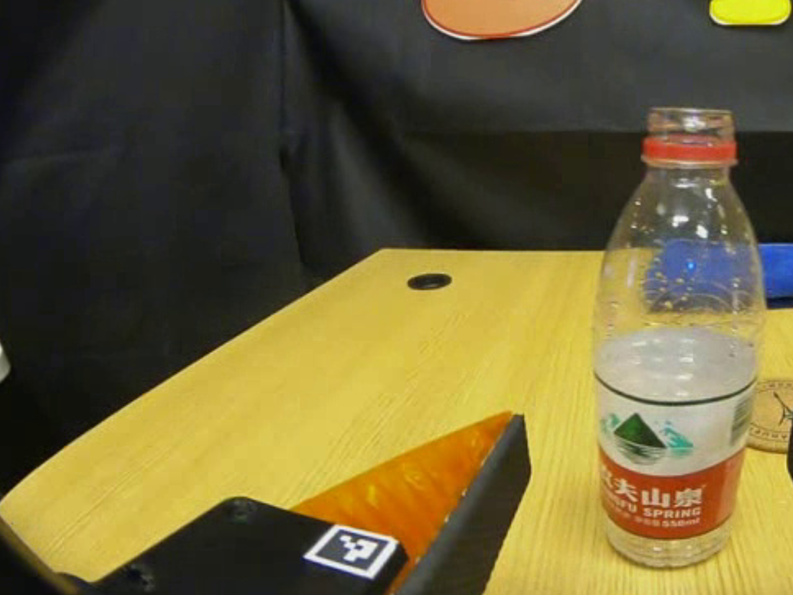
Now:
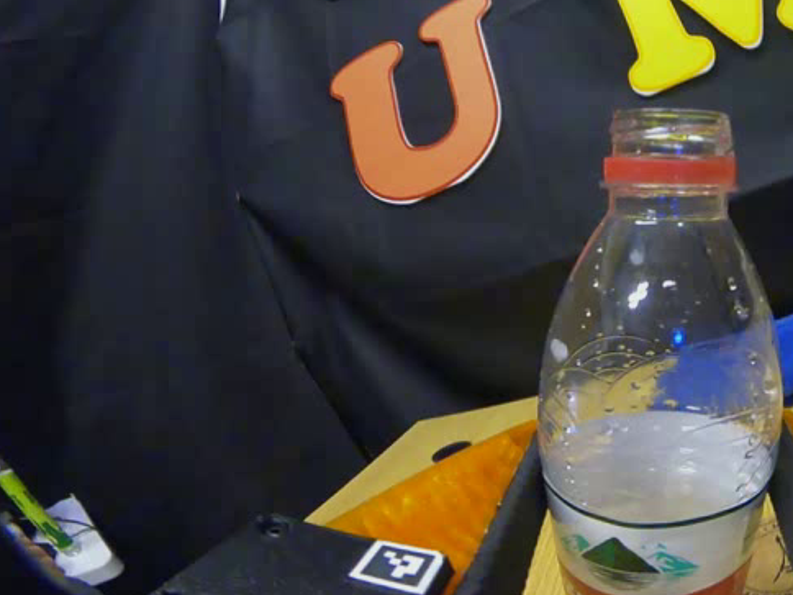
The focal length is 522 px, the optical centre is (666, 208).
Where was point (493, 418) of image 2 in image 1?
[472, 262]
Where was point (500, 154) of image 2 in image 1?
[571, 25]
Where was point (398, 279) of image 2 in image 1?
[417, 111]
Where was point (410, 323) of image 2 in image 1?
[408, 156]
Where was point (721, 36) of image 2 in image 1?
out of view
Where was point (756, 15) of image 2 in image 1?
out of view
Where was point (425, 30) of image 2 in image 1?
out of view
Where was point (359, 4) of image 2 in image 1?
out of view
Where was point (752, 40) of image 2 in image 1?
out of view
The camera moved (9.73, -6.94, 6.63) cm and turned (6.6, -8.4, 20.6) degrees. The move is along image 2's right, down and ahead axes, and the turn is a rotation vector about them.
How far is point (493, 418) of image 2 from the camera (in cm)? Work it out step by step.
Match in image 1: (472, 262)
Lens distortion: too large to triangulate
Depth by eye ≈ 53.6 cm
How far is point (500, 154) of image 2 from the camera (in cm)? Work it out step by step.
Match in image 1: (571, 25)
Lens distortion: too large to triangulate
Depth by eye ≈ 60.5 cm
